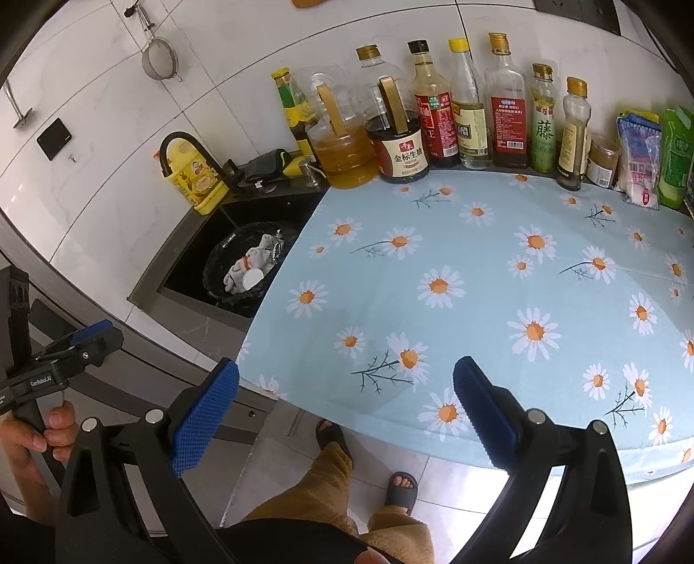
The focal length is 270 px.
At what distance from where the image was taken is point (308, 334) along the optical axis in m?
0.351

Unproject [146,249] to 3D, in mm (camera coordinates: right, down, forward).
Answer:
(-575, -111, 616)

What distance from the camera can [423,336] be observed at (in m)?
0.293

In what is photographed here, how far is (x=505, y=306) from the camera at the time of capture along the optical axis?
0.890 feet

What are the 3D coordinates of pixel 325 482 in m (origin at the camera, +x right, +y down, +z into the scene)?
(-0.052, 0.566, 0.623)

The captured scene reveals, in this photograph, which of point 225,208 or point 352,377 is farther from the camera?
point 225,208

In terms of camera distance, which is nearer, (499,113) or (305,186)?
(499,113)

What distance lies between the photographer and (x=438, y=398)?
0.247m

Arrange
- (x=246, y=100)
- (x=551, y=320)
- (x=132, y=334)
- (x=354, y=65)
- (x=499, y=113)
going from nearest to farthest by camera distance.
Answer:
(x=551, y=320) < (x=499, y=113) < (x=354, y=65) < (x=246, y=100) < (x=132, y=334)

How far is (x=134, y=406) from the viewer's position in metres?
0.606

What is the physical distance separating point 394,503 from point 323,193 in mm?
1102

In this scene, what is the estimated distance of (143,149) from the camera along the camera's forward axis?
0.526 meters

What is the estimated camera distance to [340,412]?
0.276 meters

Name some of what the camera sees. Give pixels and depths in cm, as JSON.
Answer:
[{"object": "daisy tablecloth", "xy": [499, 278], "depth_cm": 29.3}]

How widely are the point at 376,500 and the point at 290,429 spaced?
54.4 centimetres

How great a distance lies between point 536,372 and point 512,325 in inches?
2.45

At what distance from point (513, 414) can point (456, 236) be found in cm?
32.7

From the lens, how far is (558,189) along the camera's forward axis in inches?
12.80
